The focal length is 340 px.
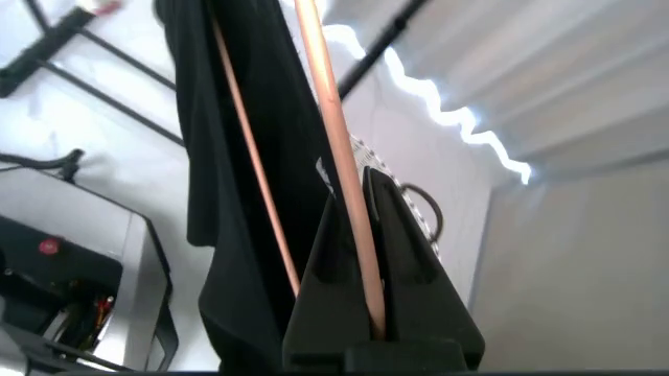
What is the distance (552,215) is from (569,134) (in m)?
0.323

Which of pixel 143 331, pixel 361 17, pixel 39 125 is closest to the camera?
pixel 143 331

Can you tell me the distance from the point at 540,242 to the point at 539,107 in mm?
502

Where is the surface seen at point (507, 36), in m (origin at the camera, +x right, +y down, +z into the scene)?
(0.561, -0.484, 1.071)

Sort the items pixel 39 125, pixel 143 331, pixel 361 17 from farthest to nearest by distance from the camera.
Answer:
pixel 361 17 → pixel 39 125 → pixel 143 331

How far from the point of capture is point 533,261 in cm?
121.8

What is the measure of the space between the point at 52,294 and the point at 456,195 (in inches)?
53.07

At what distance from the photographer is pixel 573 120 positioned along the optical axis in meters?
1.225

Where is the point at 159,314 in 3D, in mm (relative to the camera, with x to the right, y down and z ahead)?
(-366, 271, 711)

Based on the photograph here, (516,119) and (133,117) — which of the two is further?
(516,119)

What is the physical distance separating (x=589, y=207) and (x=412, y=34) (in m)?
0.866

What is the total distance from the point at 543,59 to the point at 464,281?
87.4 centimetres

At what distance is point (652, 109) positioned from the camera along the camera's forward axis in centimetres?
106.0

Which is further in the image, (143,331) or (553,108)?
(553,108)

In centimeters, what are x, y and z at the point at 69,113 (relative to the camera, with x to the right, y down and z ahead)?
(-72.3, -20.4, 92.1)

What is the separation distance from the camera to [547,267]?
116.5 cm

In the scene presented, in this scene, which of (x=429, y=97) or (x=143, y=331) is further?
(x=429, y=97)

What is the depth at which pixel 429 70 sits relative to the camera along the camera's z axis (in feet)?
4.330

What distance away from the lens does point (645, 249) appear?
95.7 cm

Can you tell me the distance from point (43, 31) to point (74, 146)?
0.306 meters

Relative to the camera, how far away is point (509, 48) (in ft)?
3.611

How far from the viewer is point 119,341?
631mm

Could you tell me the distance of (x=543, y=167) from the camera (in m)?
1.405
